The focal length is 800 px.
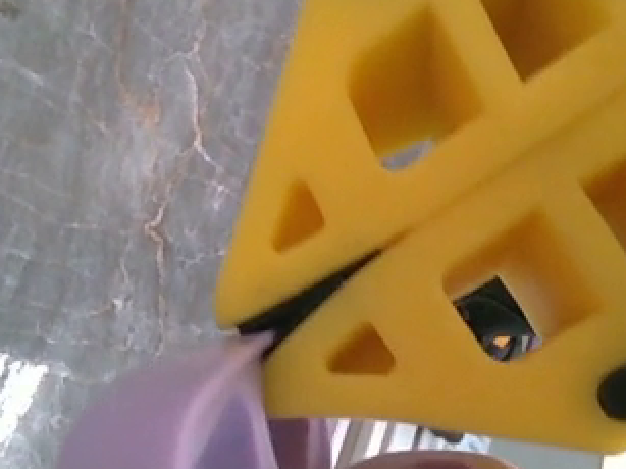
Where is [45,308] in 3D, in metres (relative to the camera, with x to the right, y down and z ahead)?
(-0.094, 0.027, 0.296)

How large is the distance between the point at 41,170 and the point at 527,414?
0.880 ft

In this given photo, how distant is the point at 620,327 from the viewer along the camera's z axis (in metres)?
0.059

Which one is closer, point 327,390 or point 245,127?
point 327,390

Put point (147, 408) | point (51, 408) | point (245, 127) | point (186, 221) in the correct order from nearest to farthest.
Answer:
point (147, 408), point (51, 408), point (186, 221), point (245, 127)

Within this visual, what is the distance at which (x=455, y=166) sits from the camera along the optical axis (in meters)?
0.065

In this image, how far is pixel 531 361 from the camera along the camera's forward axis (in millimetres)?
62

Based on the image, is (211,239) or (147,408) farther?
(211,239)

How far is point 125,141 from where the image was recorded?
33.3 centimetres

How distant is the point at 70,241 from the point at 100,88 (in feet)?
0.203

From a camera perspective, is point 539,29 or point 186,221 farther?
point 186,221

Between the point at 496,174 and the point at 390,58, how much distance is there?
0.015 metres

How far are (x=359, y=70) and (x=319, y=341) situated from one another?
0.077 feet

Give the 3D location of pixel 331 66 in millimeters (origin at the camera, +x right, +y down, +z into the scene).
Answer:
(2, -14, 70)

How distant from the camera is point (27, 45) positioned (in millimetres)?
305

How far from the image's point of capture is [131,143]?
1.101 ft

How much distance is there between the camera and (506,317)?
49.4 centimetres

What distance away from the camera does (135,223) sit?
33.2 centimetres

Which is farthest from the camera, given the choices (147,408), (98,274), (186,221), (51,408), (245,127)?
(245,127)

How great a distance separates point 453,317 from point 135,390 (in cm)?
2.6

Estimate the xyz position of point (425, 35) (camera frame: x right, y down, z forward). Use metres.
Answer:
(0.010, -0.017, 0.071)

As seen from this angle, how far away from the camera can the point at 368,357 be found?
0.235 ft
